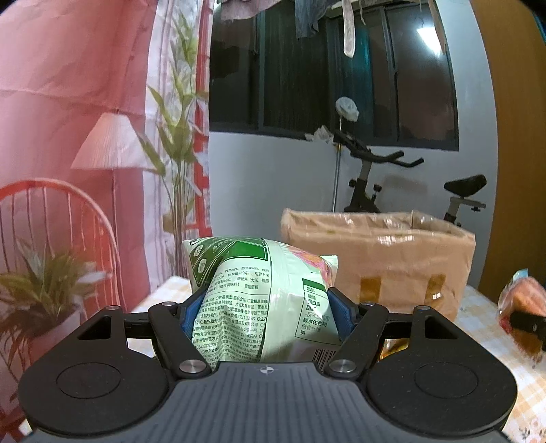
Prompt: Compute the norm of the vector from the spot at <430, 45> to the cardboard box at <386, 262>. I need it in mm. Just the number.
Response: 1796

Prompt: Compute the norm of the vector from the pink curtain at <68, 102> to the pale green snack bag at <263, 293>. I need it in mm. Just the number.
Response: 465

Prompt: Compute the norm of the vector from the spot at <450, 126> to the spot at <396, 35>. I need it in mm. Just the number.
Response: 842

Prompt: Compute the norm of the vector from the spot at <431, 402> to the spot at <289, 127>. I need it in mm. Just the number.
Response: 1759

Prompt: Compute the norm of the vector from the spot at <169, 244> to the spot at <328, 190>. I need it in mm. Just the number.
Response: 1344

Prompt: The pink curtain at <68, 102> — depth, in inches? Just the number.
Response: 12

